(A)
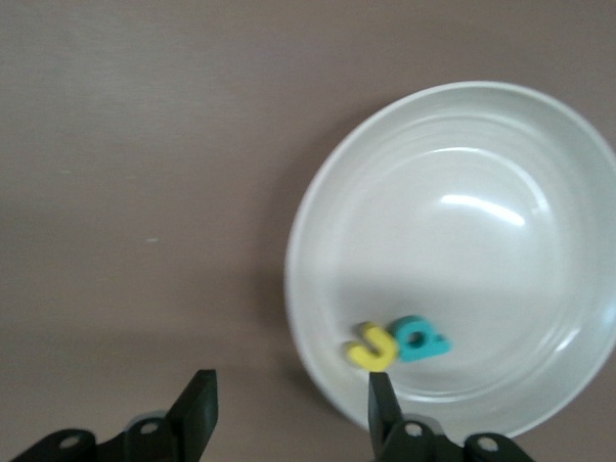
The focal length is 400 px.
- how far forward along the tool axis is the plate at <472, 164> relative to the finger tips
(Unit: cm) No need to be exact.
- around 7 centimetres
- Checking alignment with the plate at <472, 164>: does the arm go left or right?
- right
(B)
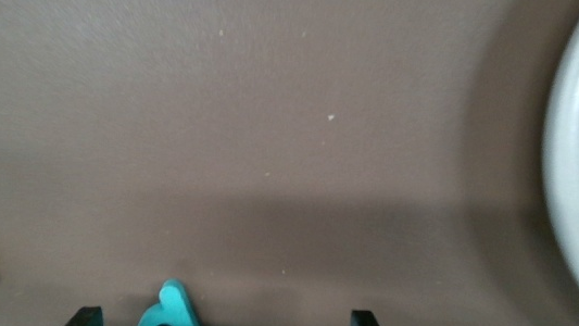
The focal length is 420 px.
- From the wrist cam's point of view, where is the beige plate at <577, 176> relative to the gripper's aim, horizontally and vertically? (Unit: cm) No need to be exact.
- 13 centimetres to the right, 6 centimetres up
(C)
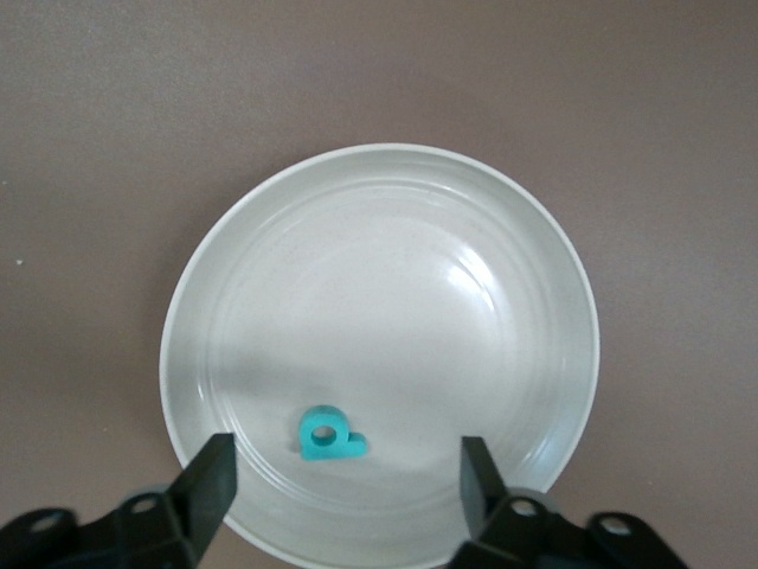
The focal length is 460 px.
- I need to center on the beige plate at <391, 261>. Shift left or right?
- right
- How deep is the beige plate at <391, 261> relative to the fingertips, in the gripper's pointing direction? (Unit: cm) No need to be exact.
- around 6 centimetres
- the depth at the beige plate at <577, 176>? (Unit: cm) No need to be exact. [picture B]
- around 15 centimetres
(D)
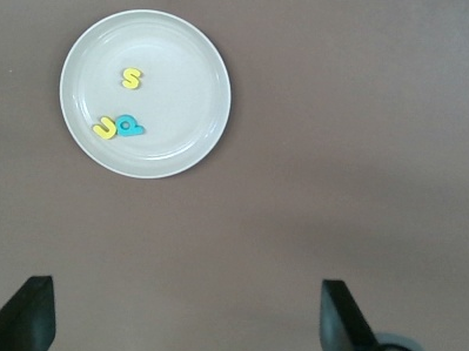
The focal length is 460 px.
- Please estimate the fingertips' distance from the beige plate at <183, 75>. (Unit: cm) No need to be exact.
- around 40 centimetres
